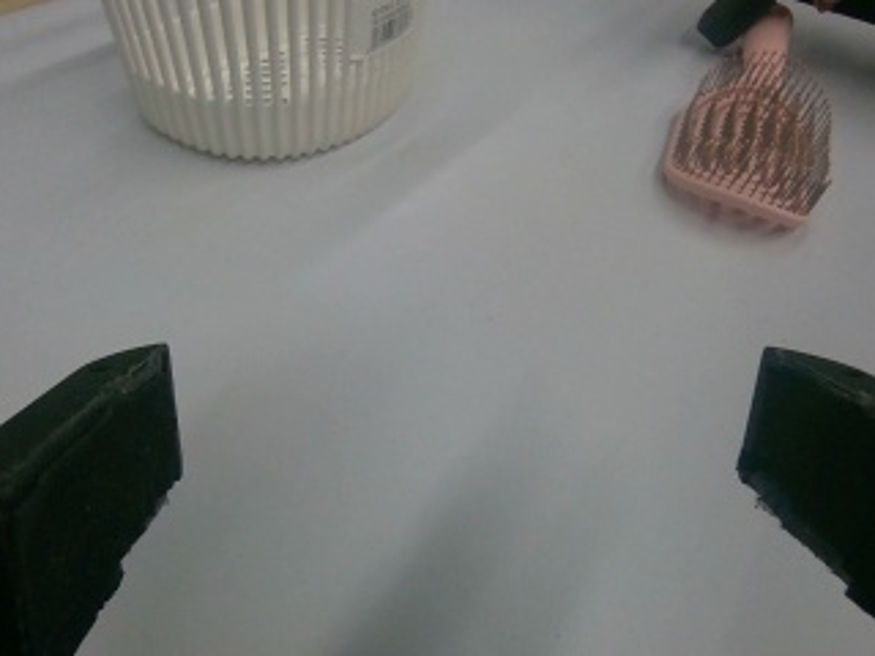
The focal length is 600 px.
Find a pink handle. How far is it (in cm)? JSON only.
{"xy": [766, 36], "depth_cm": 36.6}
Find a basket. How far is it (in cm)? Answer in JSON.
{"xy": [269, 77], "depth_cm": 23.9}
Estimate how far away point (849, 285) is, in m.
0.27
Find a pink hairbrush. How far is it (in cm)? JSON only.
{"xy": [747, 157], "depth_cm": 30.1}
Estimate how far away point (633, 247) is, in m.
0.27
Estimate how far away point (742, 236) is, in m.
0.28
